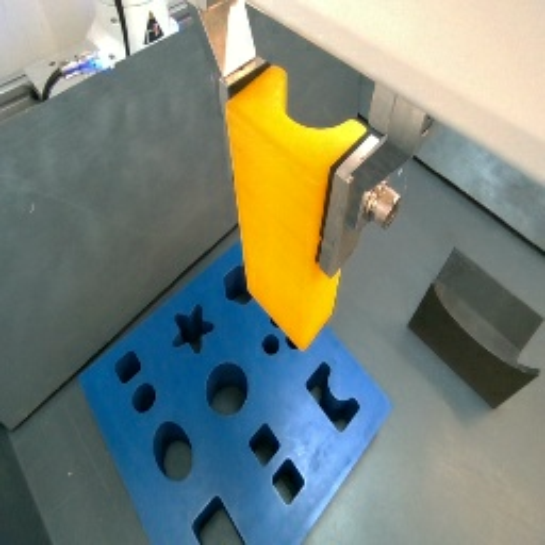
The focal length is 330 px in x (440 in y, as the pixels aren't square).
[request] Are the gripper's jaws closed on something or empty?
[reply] They are closed on a yellow-orange block.
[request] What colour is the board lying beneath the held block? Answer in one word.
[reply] Blue
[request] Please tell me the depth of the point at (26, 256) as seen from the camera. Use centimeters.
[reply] Approximately 33.0 centimetres.
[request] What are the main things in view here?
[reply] A gripper, a yellow-orange block, a blue board with shaped holes, and a dark curved block
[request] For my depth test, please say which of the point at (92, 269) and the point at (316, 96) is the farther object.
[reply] The point at (316, 96).
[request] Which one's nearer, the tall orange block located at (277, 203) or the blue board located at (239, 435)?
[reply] The tall orange block.
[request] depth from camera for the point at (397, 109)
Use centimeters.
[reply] Approximately 8.9 centimetres.
